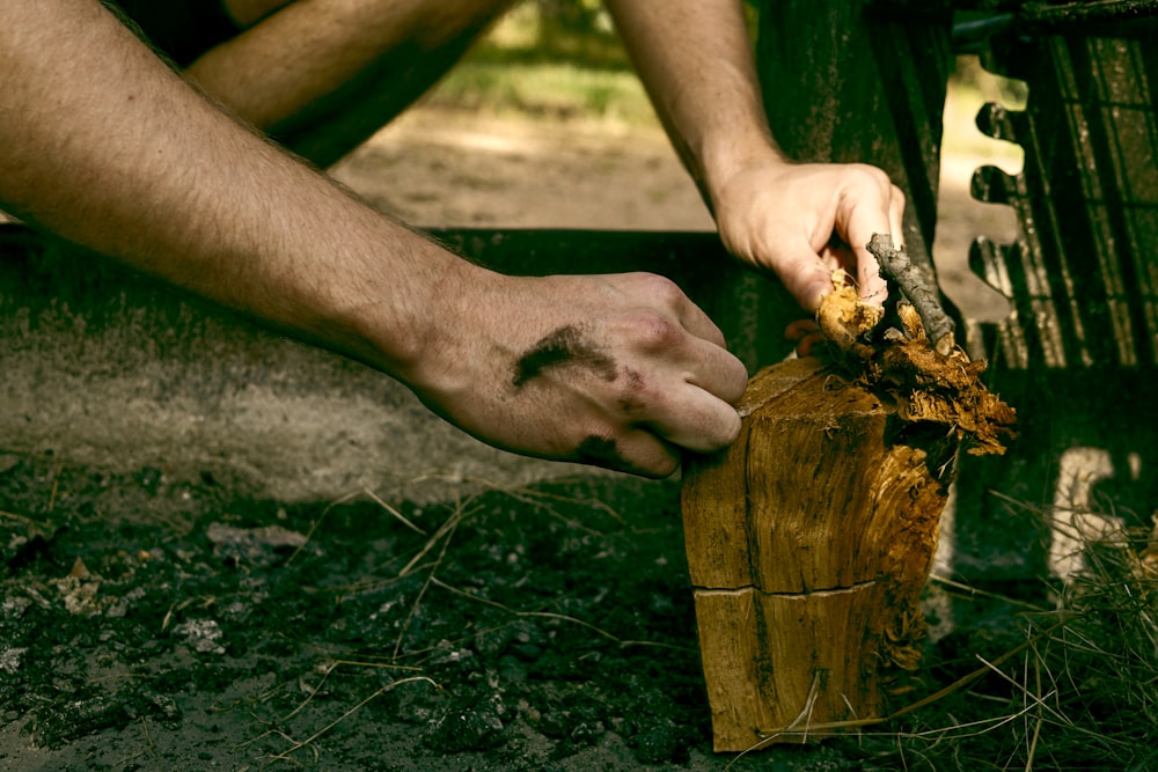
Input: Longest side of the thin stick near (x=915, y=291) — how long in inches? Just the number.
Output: 3.2
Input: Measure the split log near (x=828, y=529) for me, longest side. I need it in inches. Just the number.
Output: 11.2
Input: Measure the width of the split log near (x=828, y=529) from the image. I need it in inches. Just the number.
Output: 6.2
